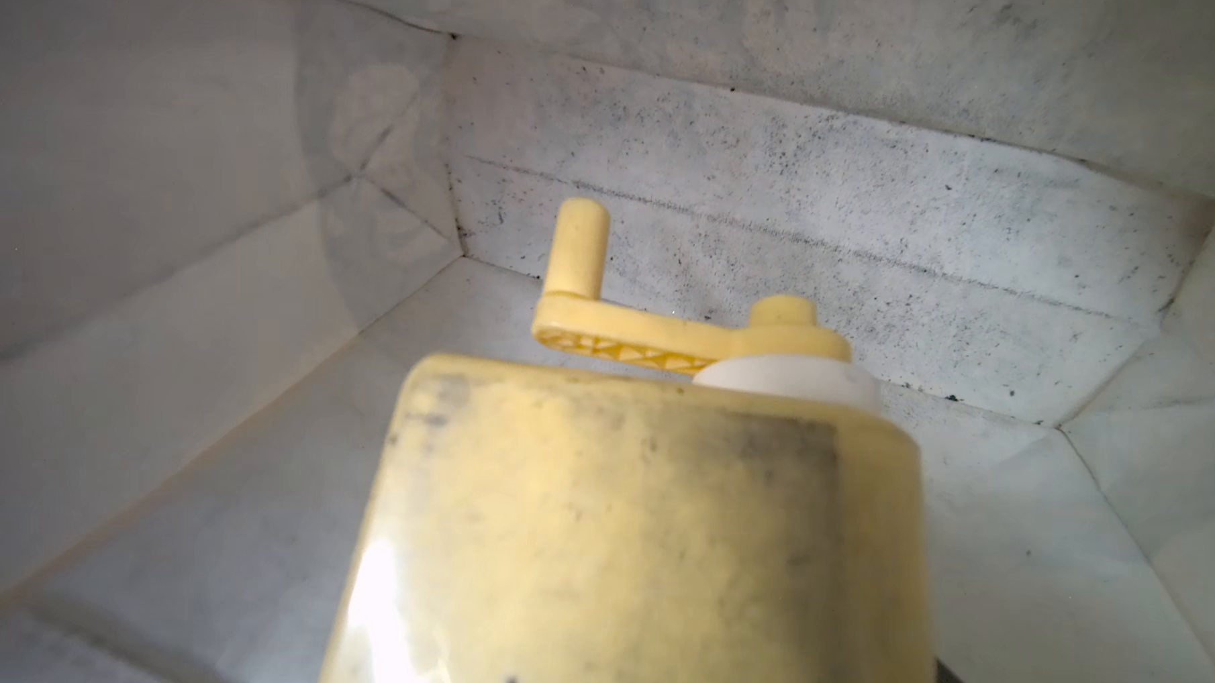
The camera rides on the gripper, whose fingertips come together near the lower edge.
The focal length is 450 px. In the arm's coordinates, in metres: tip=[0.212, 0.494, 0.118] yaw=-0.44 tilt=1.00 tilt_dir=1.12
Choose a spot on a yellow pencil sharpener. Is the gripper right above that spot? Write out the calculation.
Yellow pencil sharpener: at (629, 553)
Going straight down, the gripper lands at: (648, 648)
Gap right in the image ≈ -0.005 m
Gap up in the image ≈ 0.008 m
Image right, in the arm's axes = (cos(yaw), sin(yaw)) = (cos(-0.44), sin(-0.44)) = (0.905, -0.426)
Image up, in the arm's axes = (-sin(yaw), cos(yaw)) = (0.426, 0.905)
Move = gap right × image right + gap up × image up = -0.005 × (0.905, -0.426) + 0.008 × (0.426, 0.905) = (-0.001, 0.009) m
New position = tip + move = (0.212, 0.494) + (-0.001, 0.009) = (0.211, 0.503) m
Length of the move = √((-0.001)² + 0.009²) = 0.009 m
Lined up (within 0.02 m)? 0.009 < 0.02, so yes
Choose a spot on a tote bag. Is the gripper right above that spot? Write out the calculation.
Tote bag: at (907, 243)
Going straight down, the gripper lands at: (648, 648)
Gap right in the image ≈ 0.120 m
Gap up in the image ≈ 0.159 m
Image right, in the arm's axes = (cos(yaw), sin(yaw)) = (cos(-0.44), sin(-0.44)) = (0.905, -0.426)
Image up, in the arm's axes = (-sin(yaw), cos(yaw)) = (0.426, 0.905)
Move = gap right × image right + gap up × image up = 0.120 × (0.905, -0.426) + 0.159 × (0.426, 0.905) = (0.176, 0.093) m
New position = tip + move = (0.212, 0.494) + (0.176, 0.093) = (0.388, 0.587) m
Length of the move = √(0.176² + 0.093²) = 0.199 m
Lined up (within 0.02 m)? 0.199 ≥ 0.02, so no
